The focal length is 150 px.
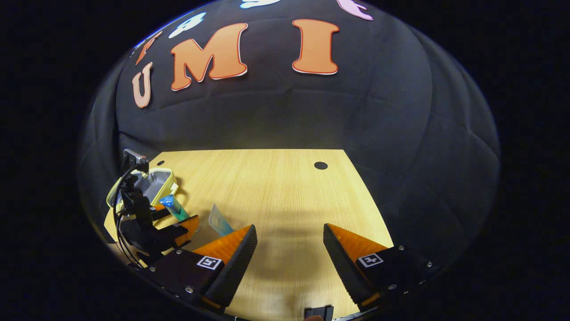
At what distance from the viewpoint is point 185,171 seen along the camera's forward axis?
1.774 feet

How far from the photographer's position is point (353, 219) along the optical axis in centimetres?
34.8

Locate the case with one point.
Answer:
[149,187]

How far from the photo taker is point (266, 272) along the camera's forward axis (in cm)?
23.0

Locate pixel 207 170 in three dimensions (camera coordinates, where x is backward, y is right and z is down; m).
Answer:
(-0.551, -0.333, 0.026)

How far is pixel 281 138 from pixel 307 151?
0.453 ft

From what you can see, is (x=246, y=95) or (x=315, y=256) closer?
(x=315, y=256)

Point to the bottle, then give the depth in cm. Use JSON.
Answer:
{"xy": [172, 206], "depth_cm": 23.2}

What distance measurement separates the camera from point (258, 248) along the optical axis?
28.7 centimetres

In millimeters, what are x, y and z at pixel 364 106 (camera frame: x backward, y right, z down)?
(-507, 342, -283)

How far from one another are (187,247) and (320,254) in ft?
1.141

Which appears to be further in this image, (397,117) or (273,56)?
(397,117)

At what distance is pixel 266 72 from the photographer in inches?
16.57

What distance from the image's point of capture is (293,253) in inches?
10.86

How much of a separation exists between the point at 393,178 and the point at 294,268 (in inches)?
27.17

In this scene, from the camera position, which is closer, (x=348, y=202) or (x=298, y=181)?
(x=348, y=202)

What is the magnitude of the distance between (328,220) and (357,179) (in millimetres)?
236

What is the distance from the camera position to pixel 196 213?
365 mm

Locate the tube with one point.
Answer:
(219, 221)

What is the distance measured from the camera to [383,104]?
1.590 ft
